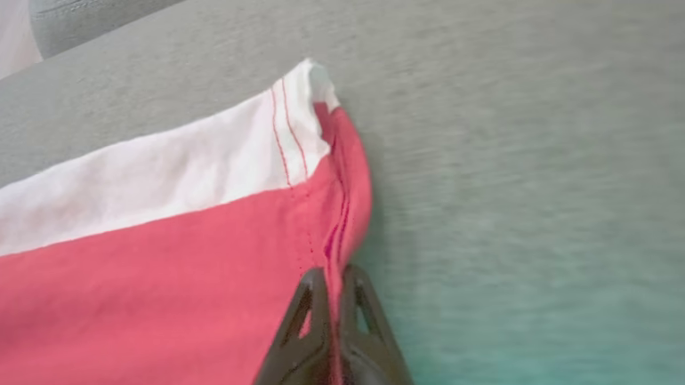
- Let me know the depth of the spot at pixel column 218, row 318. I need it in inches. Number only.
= 4.3
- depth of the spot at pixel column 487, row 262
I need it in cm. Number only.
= 10.7
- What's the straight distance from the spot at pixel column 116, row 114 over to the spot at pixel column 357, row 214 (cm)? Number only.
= 13.1
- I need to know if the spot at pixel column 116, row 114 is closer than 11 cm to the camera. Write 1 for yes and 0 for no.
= 0
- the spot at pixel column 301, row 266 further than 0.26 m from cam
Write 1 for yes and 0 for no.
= 0
